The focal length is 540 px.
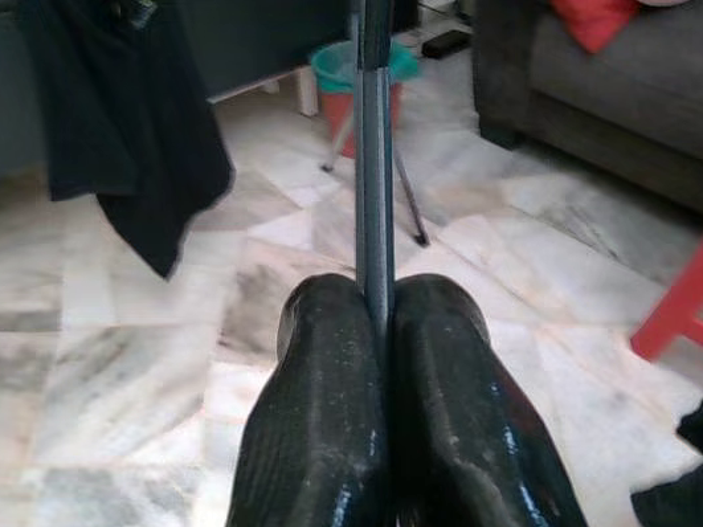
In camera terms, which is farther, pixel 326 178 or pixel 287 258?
pixel 326 178

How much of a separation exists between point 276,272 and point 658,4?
36.83 inches

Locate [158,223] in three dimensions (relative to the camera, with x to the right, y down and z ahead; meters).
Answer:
(-0.346, -0.072, 0.959)

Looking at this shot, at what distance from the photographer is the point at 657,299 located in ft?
3.647

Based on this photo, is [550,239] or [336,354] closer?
[336,354]

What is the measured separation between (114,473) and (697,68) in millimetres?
1271

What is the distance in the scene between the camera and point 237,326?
3.590 ft

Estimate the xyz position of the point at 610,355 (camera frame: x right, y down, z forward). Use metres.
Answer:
(0.484, 0.172, 1.019)

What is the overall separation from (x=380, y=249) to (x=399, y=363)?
0.020 metres

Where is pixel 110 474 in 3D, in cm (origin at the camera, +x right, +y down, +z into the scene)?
(-39.9, 35.0, 88.2)

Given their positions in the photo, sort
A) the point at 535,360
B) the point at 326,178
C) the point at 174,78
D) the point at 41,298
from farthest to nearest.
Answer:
the point at 326,178 > the point at 41,298 > the point at 535,360 > the point at 174,78

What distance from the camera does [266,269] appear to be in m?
1.211

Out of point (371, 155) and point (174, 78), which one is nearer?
point (371, 155)

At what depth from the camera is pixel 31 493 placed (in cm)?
86.4

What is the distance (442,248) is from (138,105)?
712 mm

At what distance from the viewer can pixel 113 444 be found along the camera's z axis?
919 millimetres

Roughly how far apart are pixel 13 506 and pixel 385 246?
1.017 m

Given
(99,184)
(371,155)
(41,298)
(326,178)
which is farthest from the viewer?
(326,178)

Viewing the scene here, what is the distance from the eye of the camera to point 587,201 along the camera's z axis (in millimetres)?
1354

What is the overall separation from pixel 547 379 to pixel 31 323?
1.041 m

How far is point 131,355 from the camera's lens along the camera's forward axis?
1.049 m

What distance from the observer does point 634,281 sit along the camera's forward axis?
1.150 m

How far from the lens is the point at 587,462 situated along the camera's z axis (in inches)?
34.52
